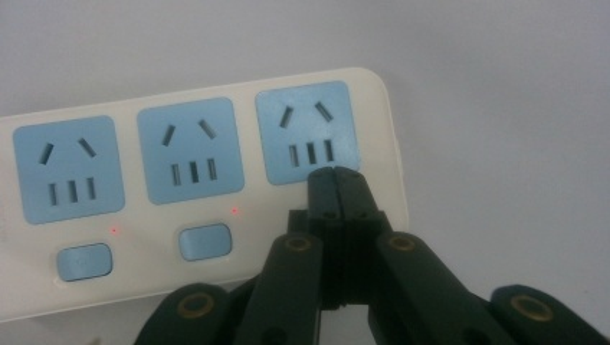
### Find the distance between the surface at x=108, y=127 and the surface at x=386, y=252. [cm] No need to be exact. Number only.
10

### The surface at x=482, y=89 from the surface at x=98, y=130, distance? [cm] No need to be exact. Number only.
17

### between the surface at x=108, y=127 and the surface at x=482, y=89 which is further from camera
surface at x=482, y=89

